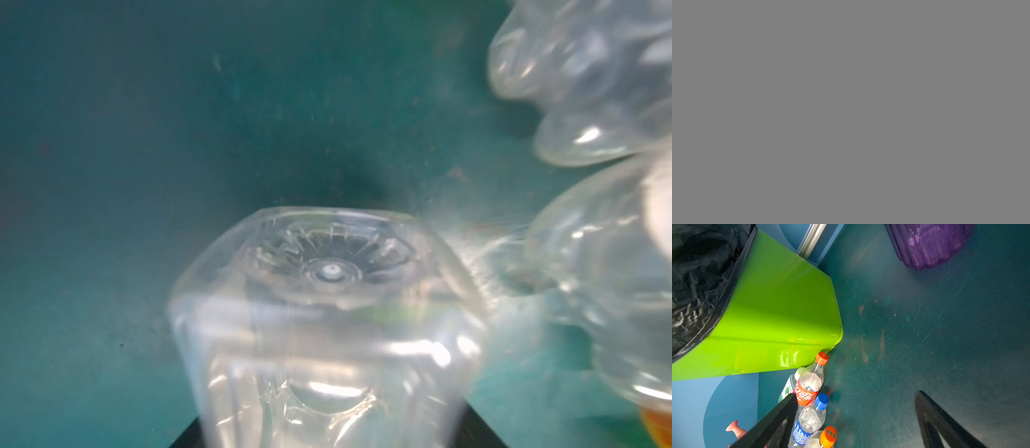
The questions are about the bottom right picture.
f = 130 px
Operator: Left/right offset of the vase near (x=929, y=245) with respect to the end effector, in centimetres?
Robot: Right by 10.2 cm.
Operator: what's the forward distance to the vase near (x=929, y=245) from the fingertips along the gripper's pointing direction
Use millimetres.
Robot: 125 mm.
